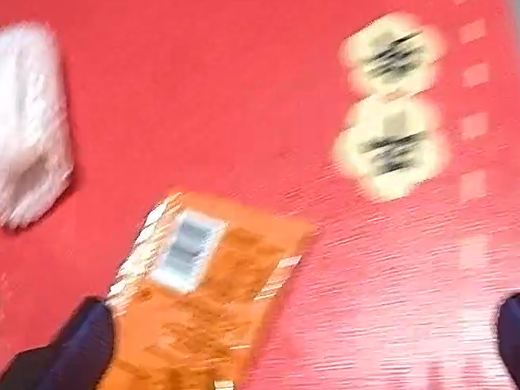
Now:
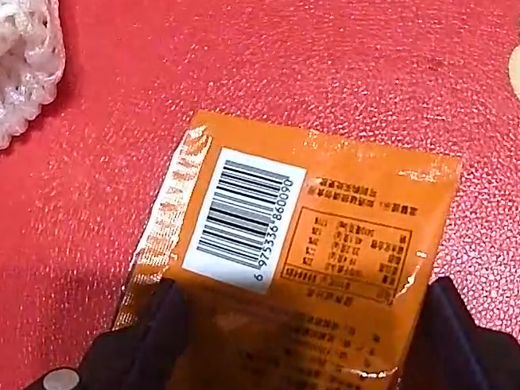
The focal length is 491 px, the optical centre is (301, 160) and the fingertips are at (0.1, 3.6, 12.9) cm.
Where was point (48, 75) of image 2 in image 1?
[63, 173]
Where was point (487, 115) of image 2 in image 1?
[319, 179]
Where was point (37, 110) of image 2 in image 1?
[58, 194]
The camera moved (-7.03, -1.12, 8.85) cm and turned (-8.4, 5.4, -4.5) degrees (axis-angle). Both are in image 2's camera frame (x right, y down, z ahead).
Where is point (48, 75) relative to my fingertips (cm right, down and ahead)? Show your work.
In image 1: (63, 173)
Lens distortion: too large to triangulate
Estimated depth: about 13.8 cm
Right of the camera: about -8.0 cm
Down from the camera: about -2.7 cm
Offset = (right, down, depth) - fingertips = (-8.0, -2.7, 13.8) - (0.1, 3.6, 12.9) = (-8.1, -6.3, 0.9) cm
Between the fingers? no
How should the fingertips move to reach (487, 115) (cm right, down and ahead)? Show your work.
In image 1: (319, 179)
Lens distortion: small
With the camera's turn undone = (319, 179) rotated by (8.4, -5.4, 4.5) degrees = (274, 106)
Disparity in x = 274 - 487 = -213 px
Pixels from centre = 274 - 301 = -27 px
Depth = (focal length * move right - pixels from centre * move ahead) / disparity = (491 * (-7.03) - (-27) * 8.85) / (-213) = (-3451.73 - (-238.95)) / (-213) = -3212.78 / (-213) = 15.1 cm
Right of the camera: about 6.0 cm
Down from the camera: about -1.5 cm
Offset = (right, down, depth) - fingertips = (6.0, -1.5, 15.1) - (0.1, 3.6, 12.9) = (5.9, -5.1, 2.2) cm
Between the fingers? no
